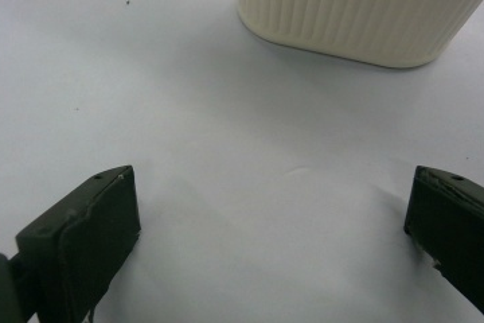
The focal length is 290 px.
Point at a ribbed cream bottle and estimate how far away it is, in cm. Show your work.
Location: (356, 31)
Opposite edges: (256, 34), (455, 34)
Apparent size = 455 - 256 = 199 px
Physical size ≈ 8.0 cm
Distance from the camera = focal length · physical size / apparent size = 290 · 8.0 / 199 = 11.7 cm
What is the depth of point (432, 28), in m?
0.109
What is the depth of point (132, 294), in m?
0.089
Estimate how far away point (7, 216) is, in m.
0.100
